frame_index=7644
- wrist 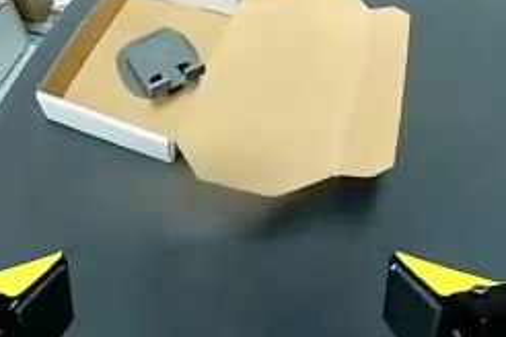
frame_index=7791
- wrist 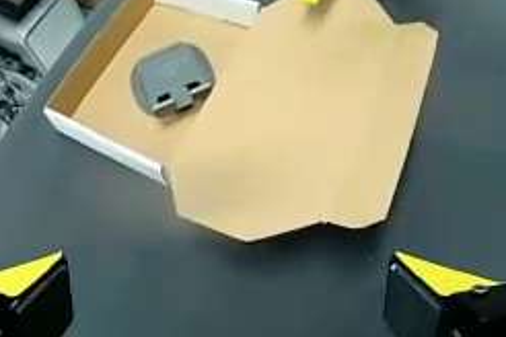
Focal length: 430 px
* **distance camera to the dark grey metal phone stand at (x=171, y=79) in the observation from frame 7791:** 418 millimetres
